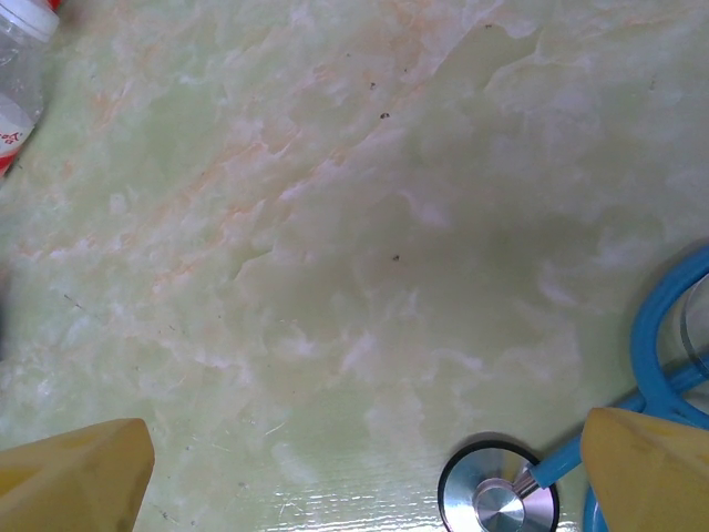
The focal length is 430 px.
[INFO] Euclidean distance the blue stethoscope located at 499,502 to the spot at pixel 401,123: 17 cm
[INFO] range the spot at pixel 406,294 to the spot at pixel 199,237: 12 cm
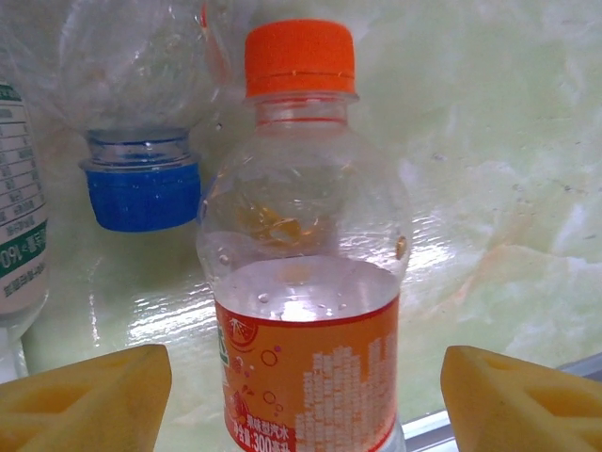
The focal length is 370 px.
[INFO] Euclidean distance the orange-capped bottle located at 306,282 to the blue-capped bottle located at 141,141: 6 cm
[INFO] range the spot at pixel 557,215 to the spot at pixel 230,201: 15 cm
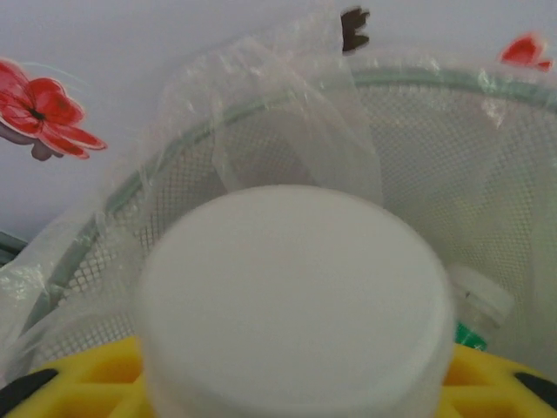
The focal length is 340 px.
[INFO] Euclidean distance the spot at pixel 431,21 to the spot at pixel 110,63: 24 cm
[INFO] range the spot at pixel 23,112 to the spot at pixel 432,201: 32 cm
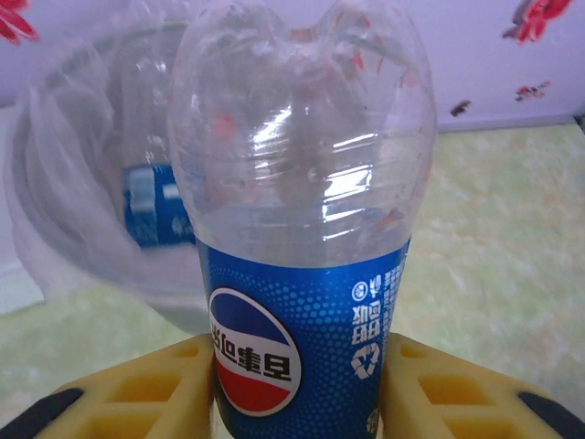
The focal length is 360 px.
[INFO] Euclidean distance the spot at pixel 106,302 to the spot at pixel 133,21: 34 cm
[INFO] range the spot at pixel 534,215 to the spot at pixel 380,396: 66 cm
